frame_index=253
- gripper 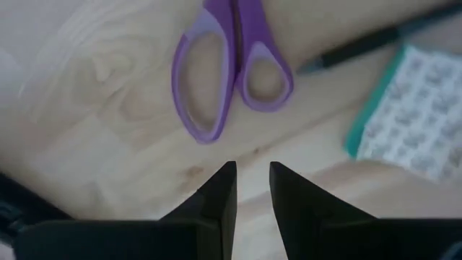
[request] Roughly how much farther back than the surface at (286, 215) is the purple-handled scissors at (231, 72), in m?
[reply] 0.055 m
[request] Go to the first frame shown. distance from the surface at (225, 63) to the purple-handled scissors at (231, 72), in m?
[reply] 0.006 m
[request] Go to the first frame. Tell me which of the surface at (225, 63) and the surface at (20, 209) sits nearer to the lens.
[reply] the surface at (225, 63)
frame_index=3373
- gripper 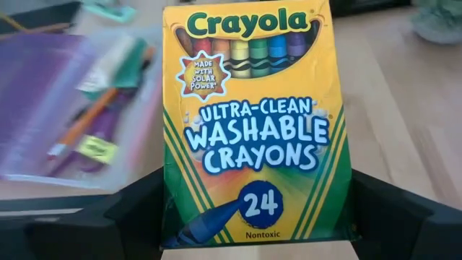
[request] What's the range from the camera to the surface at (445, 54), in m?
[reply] 0.399 m
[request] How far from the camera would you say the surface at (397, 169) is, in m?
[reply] 0.323 m
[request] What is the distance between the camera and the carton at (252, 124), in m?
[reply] 0.087 m
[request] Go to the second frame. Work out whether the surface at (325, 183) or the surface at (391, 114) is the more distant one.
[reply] the surface at (391, 114)
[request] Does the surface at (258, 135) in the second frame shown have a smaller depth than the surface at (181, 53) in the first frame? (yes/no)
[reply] yes
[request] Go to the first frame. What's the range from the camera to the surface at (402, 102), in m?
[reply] 0.141 m
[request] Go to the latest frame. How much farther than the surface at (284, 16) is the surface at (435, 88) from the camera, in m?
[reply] 0.277 m
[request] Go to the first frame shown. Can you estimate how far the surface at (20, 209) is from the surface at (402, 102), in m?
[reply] 0.323 m
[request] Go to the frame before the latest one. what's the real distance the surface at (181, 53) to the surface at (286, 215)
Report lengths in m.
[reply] 0.107 m
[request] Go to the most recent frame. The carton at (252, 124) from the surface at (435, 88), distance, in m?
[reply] 0.433 m
